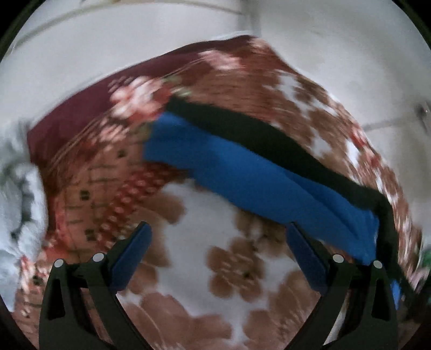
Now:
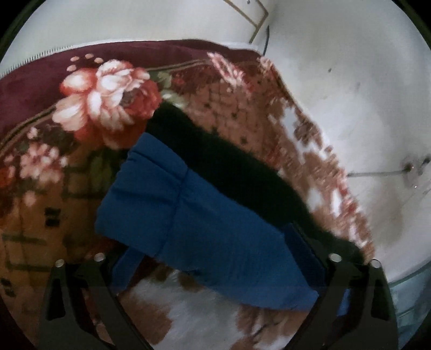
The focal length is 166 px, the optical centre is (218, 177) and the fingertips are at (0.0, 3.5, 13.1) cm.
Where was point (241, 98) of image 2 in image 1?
[236, 78]
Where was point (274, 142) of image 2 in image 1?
[270, 104]
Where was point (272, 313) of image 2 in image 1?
[273, 227]
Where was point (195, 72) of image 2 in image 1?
[194, 69]
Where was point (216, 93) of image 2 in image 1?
[213, 79]
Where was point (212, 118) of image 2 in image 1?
[211, 97]
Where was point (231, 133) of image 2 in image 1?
[226, 103]
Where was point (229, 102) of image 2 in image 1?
[225, 83]
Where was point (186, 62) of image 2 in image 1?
[185, 65]
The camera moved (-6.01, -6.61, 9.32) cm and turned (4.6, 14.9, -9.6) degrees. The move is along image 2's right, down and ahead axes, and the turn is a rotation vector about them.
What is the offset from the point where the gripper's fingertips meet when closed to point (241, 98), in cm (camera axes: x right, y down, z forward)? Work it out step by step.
Same point in image 1: (236, 78)
Lens distortion: too large to triangulate
Depth: about 29.1 cm
Right of the camera: about 4.4 cm
Down from the camera: about -15.2 cm
From the fingertips = (right, down, depth) - fingertips = (4.4, -15.2, 29.1) - (0.0, 3.5, 13.1) = (4.4, -18.7, 16.0) cm
If I closed now, would that point be between the fingertips? no
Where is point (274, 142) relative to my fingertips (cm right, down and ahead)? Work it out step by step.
Same point in image 1: (270, 104)
Lens distortion: too large to triangulate
Depth: about 31.9 cm
Right of the camera: about 11.4 cm
Down from the camera: about -7.2 cm
From the fingertips = (right, down, depth) - fingertips = (11.4, -7.2, 31.9) - (0.0, 3.5, 13.1) = (11.4, -10.7, 18.8) cm
If I closed now, would that point be between the fingertips? no
